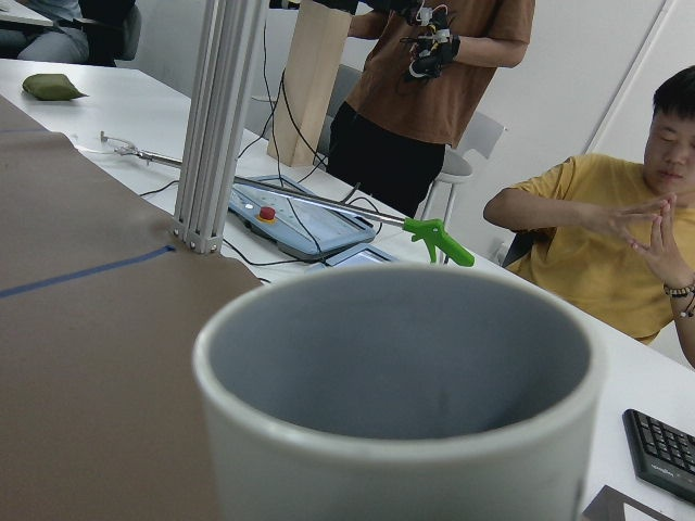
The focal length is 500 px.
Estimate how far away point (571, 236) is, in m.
1.235
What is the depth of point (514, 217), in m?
1.290
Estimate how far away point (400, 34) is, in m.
1.495
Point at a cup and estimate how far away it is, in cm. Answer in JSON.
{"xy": [402, 391], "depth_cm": 14.6}
